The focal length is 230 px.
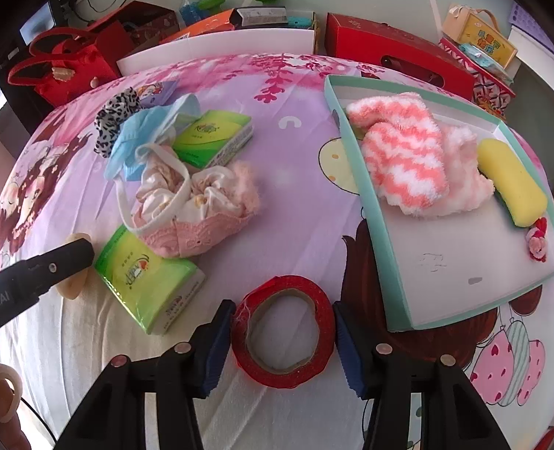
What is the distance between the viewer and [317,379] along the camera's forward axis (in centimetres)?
9.9

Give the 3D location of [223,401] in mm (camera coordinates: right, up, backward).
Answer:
(-30, -95, -92)

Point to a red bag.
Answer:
(71, 67)

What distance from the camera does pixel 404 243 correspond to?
0.436ft

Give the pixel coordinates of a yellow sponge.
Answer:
(512, 183)

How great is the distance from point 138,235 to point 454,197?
20.4cm

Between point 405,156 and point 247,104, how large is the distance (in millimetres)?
160

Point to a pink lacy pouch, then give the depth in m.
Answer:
(196, 211), 0.113 m

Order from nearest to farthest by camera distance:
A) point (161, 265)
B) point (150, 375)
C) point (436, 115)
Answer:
point (150, 375) < point (161, 265) < point (436, 115)

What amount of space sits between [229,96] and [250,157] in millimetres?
109

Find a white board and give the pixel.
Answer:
(218, 49)

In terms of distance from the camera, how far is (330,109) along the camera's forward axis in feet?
0.646

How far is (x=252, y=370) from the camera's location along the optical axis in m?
0.094

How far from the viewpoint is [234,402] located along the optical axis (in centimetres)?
9.3

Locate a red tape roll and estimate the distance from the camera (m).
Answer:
(282, 343), 0.109 m

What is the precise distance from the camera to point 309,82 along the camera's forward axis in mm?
230

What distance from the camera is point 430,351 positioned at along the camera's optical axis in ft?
0.327

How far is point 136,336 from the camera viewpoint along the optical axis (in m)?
0.108

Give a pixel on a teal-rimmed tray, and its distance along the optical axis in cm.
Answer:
(372,214), 12.5 cm

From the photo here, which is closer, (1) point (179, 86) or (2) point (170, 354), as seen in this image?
(2) point (170, 354)

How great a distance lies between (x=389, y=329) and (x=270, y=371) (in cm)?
7.0

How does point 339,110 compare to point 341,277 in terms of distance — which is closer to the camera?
point 341,277

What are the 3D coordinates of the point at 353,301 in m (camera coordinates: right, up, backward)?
(0.044, -0.043, -0.119)
